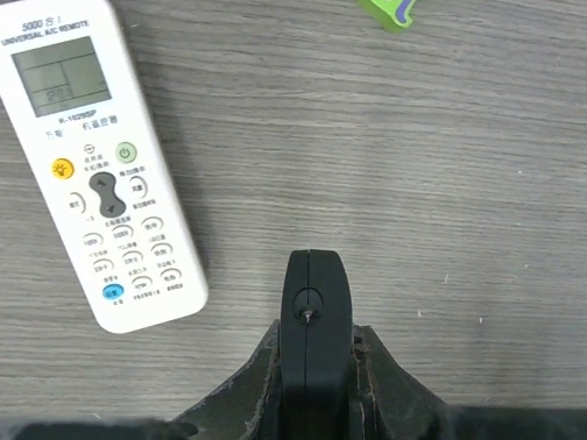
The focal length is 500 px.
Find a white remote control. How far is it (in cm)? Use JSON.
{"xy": [51, 41], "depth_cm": 18.1}
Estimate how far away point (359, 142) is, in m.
0.230
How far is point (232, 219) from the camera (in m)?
0.232
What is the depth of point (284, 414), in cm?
9.2
